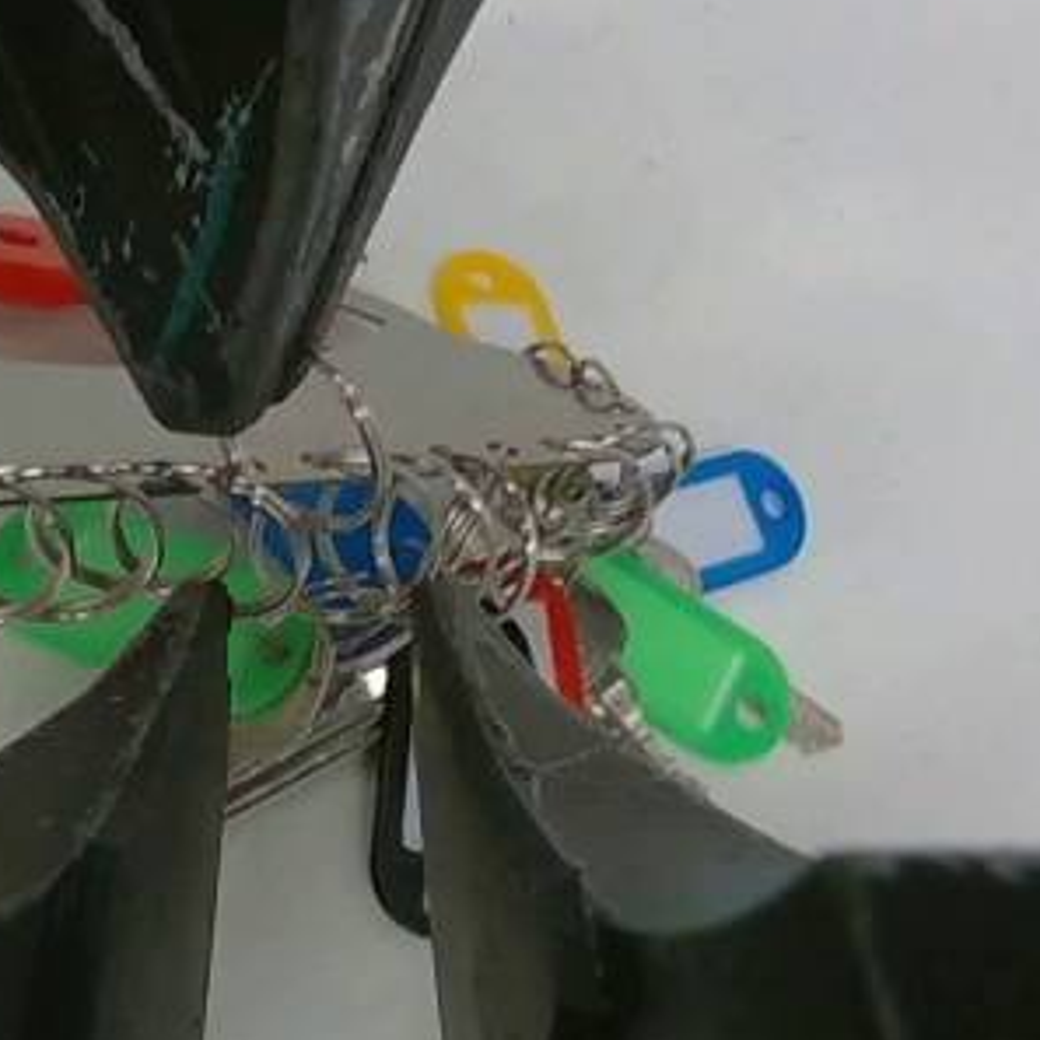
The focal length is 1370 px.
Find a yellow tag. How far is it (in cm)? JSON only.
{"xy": [491, 302], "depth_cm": 24.8}
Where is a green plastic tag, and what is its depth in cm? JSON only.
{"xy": [709, 681], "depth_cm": 22.1}
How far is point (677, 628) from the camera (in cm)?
22.3
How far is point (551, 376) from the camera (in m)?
0.198
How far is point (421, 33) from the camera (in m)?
0.104
